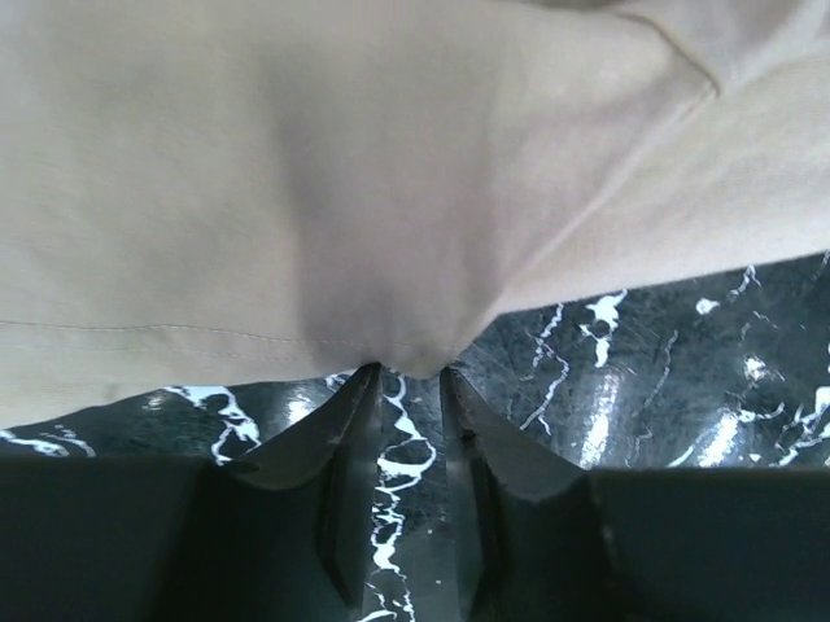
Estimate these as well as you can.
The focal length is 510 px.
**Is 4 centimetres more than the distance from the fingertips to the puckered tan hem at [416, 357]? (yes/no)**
yes

